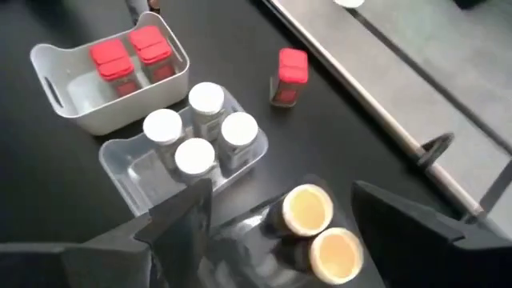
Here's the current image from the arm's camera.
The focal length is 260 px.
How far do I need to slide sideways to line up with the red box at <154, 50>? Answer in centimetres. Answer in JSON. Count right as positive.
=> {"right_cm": -17.5}
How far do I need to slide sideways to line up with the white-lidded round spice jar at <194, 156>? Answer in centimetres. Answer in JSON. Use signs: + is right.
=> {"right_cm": -9.1}
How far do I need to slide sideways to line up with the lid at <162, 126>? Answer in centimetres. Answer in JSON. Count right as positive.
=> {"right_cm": -13.5}
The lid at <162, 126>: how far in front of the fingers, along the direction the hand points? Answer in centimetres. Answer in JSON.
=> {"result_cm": 22.4}
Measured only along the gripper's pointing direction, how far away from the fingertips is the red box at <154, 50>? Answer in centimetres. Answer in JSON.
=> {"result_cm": 33.2}
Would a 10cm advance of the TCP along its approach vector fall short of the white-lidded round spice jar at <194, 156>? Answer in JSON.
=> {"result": true}
